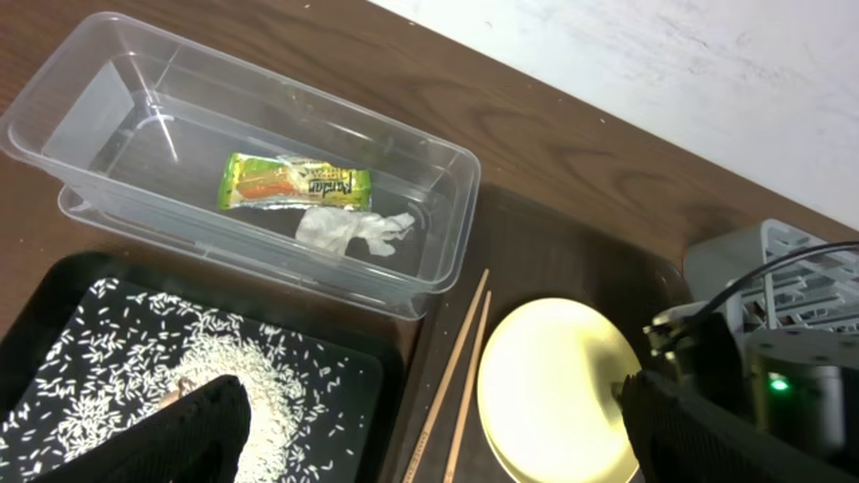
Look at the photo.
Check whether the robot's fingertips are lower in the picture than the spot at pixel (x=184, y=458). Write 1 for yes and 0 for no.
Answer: 0.
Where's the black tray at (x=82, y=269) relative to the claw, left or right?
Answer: Left.
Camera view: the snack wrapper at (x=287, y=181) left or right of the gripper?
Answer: Left.
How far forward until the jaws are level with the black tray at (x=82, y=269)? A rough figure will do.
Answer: 23 centimetres.
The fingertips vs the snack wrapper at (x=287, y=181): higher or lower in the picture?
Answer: Lower.
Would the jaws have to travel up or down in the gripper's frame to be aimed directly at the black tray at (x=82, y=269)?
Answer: Down.
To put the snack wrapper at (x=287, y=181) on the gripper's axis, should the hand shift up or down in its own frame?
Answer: Down.
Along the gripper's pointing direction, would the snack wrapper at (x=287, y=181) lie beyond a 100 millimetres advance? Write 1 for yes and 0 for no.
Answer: 1
